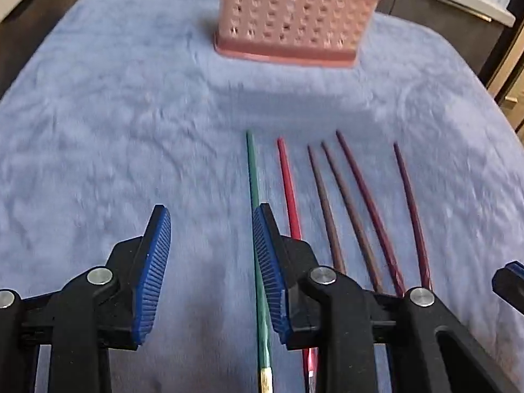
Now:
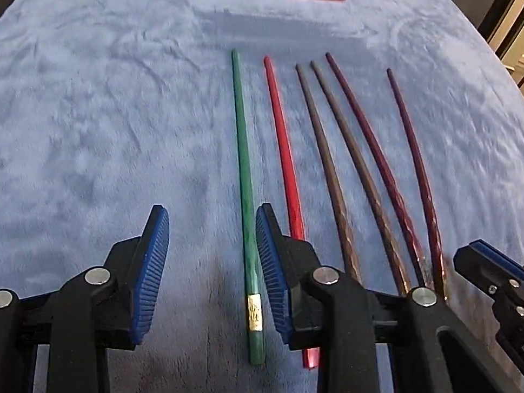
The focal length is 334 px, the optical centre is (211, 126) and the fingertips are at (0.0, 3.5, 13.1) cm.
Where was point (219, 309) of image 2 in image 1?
[235, 382]
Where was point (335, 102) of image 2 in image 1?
[343, 183]
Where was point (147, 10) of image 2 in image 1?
[163, 83]
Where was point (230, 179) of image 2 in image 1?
[245, 265]
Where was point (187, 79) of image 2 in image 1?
[205, 164]
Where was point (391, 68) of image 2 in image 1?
[398, 142]
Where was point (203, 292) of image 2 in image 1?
[221, 367]
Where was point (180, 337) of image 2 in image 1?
out of view
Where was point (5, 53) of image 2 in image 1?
[24, 124]
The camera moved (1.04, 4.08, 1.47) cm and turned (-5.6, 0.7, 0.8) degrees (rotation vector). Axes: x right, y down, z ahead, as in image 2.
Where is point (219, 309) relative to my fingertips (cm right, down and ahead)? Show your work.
Match in image 1: (235, 382)
Lens distortion: too large to triangulate
Depth by eye ≈ 15.7 cm
Right of the camera ≈ 0.4 cm
Down from the camera ≈ 9.7 cm
Offset = (right, down, depth) − fingertips = (0.4, 9.7, 15.7) − (0.0, 3.5, 13.1) = (0.4, 6.2, 2.6) cm
Would closing now pinch that exact spot? no
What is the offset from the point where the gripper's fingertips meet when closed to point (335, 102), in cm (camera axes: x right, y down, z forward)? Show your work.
Match in image 1: (343, 183)
Lens distortion: too large to triangulate
Depth by eye ≈ 25.5 cm
Right of the camera ≈ 10.0 cm
Down from the camera ≈ -1.9 cm
Offset = (right, down, depth) − fingertips = (10.0, -1.9, 25.5) − (0.0, 3.5, 13.1) = (10.0, -5.4, 12.4) cm
Would closing now pinch that exact spot? no
